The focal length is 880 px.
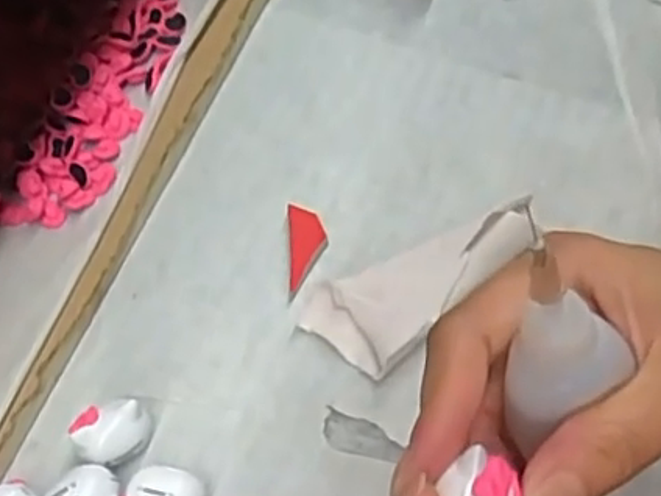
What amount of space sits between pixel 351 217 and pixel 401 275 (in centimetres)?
4.0

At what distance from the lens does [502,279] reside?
0.702ft

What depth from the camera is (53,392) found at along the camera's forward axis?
315mm

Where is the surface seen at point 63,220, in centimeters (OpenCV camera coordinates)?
(-10.4, -1.1, 34.0)

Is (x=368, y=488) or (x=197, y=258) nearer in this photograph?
(x=368, y=488)

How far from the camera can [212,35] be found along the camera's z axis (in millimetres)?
383

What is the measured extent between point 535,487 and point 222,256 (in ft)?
0.588

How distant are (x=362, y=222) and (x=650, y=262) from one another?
0.475 feet

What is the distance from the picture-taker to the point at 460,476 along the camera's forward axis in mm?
193

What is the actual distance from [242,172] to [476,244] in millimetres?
102

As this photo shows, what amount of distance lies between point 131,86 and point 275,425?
15.8 cm

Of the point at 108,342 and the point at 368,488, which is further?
the point at 108,342

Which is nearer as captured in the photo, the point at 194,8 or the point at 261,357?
the point at 261,357

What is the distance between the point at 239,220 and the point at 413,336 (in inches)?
3.44

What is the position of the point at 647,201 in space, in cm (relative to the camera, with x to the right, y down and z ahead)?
(12.4, -1.8, 35.2)

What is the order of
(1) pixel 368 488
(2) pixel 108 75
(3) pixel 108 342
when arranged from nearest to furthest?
1. (1) pixel 368 488
2. (3) pixel 108 342
3. (2) pixel 108 75

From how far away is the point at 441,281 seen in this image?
322 mm

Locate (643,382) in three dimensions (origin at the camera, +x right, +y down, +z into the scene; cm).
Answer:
(7.1, 3.1, 20.3)

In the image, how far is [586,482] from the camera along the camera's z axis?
19.5 cm

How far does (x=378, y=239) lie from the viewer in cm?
34.6

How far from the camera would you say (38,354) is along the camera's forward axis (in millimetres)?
308

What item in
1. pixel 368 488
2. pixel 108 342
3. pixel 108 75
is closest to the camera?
pixel 368 488

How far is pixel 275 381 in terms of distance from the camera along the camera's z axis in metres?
0.317
